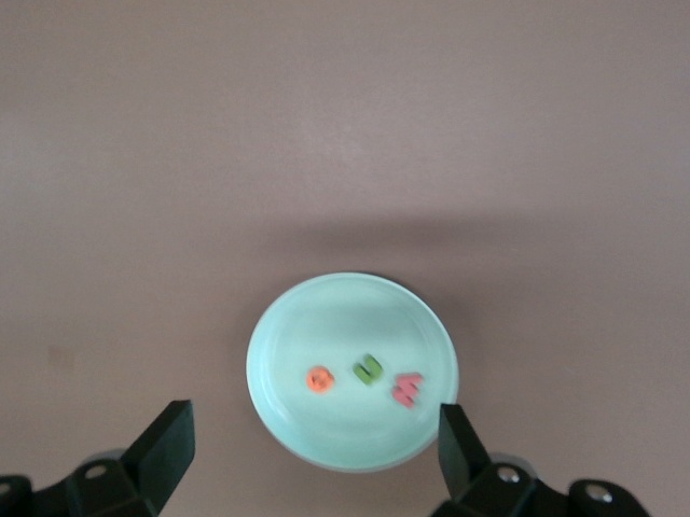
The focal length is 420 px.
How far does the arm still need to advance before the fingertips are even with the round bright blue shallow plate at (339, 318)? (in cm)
roughly 24.1 centimetres
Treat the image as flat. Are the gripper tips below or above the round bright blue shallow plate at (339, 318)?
below
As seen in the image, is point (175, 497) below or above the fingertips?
below
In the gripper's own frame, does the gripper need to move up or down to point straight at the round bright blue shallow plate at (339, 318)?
down
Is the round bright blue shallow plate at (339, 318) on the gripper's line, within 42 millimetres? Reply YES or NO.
YES
